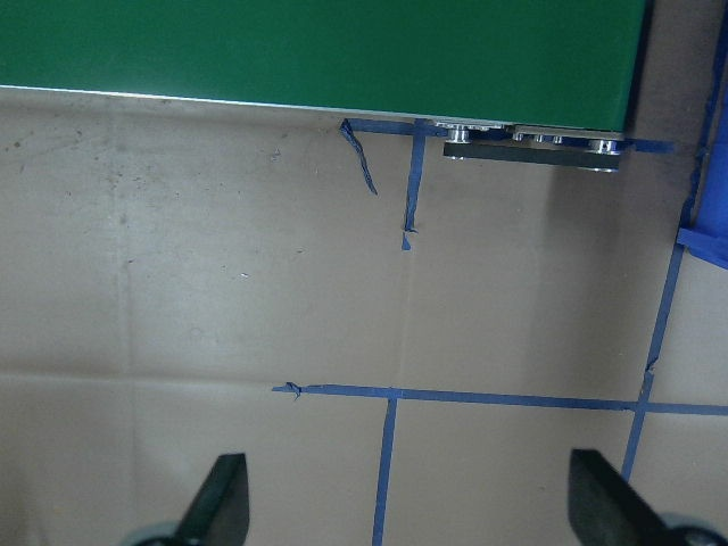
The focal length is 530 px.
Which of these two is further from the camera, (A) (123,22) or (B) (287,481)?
(B) (287,481)

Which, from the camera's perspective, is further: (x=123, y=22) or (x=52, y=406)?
(x=52, y=406)

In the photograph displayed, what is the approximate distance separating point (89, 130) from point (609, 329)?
481mm

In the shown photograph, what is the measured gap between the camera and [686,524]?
1.773ft

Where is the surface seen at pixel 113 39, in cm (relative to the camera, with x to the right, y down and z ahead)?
(-16.7, -15.4, 34.8)

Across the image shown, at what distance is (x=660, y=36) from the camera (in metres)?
0.418

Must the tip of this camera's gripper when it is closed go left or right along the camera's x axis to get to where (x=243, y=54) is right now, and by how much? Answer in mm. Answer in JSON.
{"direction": "left", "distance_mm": 93}

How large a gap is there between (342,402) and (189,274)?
182mm

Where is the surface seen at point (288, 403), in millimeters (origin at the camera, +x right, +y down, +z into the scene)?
(-73, 122, 497)

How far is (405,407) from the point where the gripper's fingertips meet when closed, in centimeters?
34.8

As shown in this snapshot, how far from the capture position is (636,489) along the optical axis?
528mm

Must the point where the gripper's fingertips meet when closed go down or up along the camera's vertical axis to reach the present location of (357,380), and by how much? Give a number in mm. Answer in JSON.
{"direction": "down", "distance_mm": 42}

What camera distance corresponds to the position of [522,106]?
1.192 feet

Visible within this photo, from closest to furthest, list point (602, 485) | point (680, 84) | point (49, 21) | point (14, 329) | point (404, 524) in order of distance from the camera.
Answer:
point (602, 485)
point (49, 21)
point (680, 84)
point (14, 329)
point (404, 524)

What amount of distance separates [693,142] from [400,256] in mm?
262

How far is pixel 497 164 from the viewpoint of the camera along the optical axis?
0.443 m

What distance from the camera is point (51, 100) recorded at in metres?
0.424

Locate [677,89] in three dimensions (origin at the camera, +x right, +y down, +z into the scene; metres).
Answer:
(0.253, -0.150, 0.429)

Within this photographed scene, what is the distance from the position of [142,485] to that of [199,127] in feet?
1.140

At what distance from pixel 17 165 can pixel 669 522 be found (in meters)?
0.700

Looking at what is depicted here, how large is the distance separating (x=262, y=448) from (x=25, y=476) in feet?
0.769

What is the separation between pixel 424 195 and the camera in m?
0.449

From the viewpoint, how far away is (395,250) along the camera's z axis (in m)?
0.461

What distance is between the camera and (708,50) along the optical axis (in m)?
0.422

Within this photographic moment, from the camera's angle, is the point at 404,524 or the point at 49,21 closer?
the point at 49,21

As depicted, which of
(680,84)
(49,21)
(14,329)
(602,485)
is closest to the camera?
(602,485)

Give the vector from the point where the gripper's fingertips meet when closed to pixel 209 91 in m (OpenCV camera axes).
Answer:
(-0.117, -0.180, 0.195)
